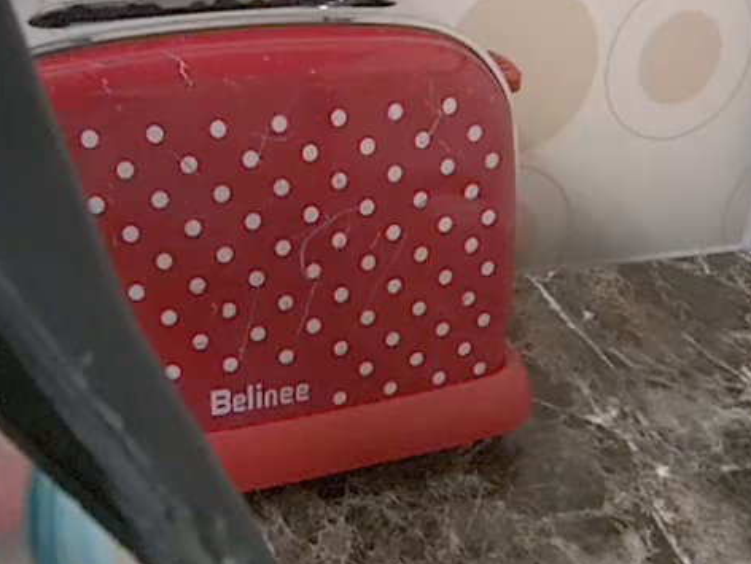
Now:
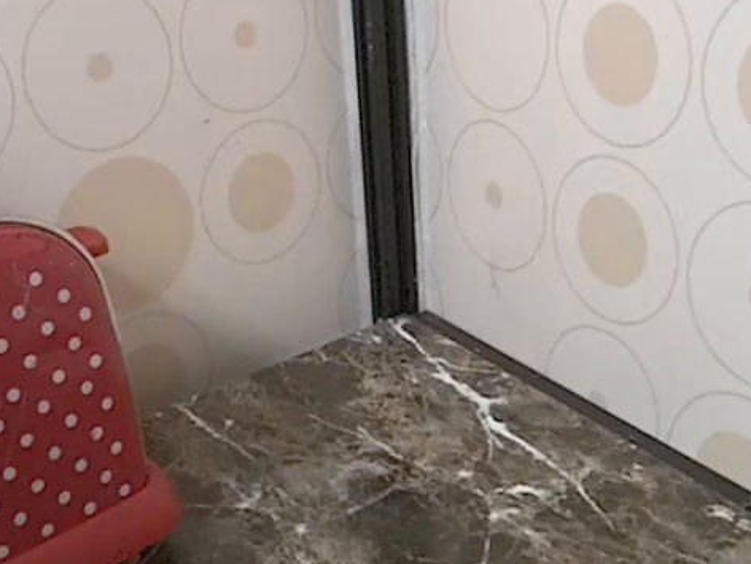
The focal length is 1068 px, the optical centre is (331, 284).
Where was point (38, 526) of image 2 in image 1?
[382, 382]
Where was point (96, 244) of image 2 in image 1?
[512, 78]
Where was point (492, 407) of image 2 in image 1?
out of view
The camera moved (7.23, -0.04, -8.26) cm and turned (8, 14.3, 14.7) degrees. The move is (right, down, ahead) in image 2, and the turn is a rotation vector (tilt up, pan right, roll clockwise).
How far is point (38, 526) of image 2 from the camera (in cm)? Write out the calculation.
Match in image 1: (382, 382)
Lens distortion: small, but non-square pixels can throw off triangulation
Depth by eye ≈ 53.5 cm
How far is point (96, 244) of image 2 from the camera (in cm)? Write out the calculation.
Match in image 1: (512, 78)
Lens distortion: small, but non-square pixels can throw off triangulation
Depth by eye ≈ 60.0 cm
